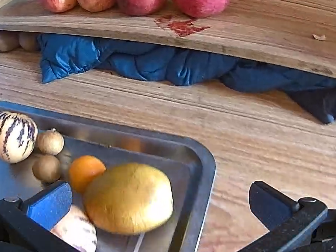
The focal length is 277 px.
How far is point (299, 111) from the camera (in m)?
0.291
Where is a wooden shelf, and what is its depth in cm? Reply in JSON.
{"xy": [286, 25], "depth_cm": 30.0}
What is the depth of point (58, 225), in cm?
16.7
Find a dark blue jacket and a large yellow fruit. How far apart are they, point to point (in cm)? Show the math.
Dark blue jacket: pixel (157, 65), depth ≈ 33.9 cm
Large yellow fruit: pixel (129, 197), depth ≈ 18.0 cm
Offset in the image plane ≈ 11.9 cm
Depth offset = 33.9 − 18.0 = 15.9 cm
Straight-line distance = √(offset in the image plane² + depth offset²) = √(11.9² + 15.9²) = 19.9 cm
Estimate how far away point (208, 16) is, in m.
0.318
